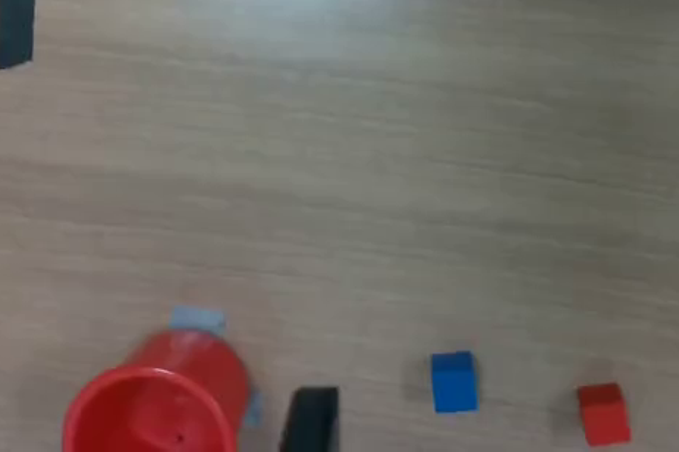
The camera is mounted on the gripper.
### For my lab report, what is the width of the blue cube at (453, 370) (centimeters)?
2.5 cm or so.

### How much distance lies between the small red cube at (603, 408) and the blue cube at (453, 370), point to point (centimeters)?
8.9 cm

### What's the camera's distance to the small red cube at (603, 408) (centimeters)?
Maybe 52.5 cm.

